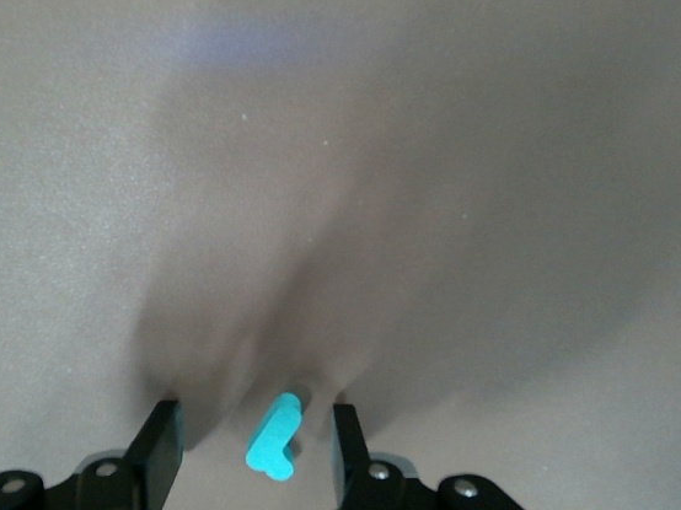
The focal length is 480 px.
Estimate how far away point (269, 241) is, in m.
0.14
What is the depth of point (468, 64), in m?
0.13
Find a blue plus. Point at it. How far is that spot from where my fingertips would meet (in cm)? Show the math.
Where the fingertips would meet: pixel (259, 429), depth ≈ 16.4 cm
Blue plus: pixel (269, 456), depth ≈ 15.0 cm
Forward = object depth - fingertip depth = 15.0 - 16.4 = -1.4 cm
Right of the fingertips ≈ 0.4 cm
Down from the fingertips ≈ 0.4 cm
Distance = √(forward² + right² + down²) = √((-1.4)² + 0.4² + 0.4²) = 1.5 cm
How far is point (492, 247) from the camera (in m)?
0.14
